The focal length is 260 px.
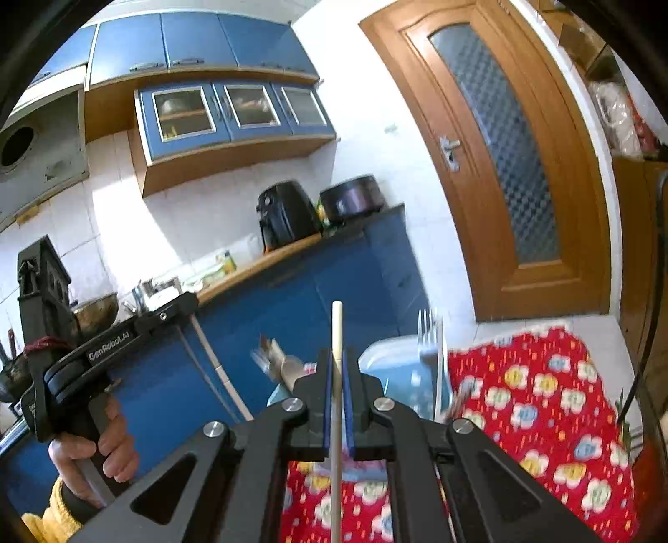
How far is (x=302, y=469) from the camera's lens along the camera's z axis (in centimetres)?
29.8

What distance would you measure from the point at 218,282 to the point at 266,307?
163mm

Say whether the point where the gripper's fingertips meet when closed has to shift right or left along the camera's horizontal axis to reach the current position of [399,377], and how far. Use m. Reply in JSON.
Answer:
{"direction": "right", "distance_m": 0.066}

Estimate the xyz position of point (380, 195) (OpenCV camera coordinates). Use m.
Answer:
(0.238, -0.494, 1.255)

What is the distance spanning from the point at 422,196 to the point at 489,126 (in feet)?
1.788

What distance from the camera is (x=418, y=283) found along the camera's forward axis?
145.2cm

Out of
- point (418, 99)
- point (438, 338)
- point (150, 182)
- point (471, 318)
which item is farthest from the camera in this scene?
point (471, 318)

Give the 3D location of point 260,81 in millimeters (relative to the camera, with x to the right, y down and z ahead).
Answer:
(-388, -1092, 968)

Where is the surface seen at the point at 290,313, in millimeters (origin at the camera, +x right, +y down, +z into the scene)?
(-141, 72, 803)

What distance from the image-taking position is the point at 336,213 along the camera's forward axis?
49.56 inches

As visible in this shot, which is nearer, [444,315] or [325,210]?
[325,210]

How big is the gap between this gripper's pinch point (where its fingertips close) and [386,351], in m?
0.281

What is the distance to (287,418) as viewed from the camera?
0.070m

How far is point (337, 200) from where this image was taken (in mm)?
1220

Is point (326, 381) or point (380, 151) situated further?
point (380, 151)

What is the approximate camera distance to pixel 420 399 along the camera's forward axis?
0.823 ft

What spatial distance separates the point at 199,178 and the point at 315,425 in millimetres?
1338

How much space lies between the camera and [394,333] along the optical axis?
122.4 cm

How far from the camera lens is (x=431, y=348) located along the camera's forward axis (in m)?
0.227

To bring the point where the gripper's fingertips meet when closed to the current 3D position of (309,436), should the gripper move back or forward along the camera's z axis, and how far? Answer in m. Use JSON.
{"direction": "back", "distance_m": 0.062}

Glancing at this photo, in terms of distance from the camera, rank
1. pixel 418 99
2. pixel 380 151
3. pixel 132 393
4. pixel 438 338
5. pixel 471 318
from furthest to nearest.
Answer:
pixel 471 318, pixel 380 151, pixel 418 99, pixel 132 393, pixel 438 338

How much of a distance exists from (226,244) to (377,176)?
35.81 inches

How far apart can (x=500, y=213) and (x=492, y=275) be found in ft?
1.098

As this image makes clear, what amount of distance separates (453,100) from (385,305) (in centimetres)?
107.4

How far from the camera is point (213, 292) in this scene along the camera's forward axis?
607 mm

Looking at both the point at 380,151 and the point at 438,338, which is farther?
the point at 380,151

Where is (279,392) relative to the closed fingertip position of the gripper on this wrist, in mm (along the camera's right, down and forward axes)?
(-67, 84, 153)
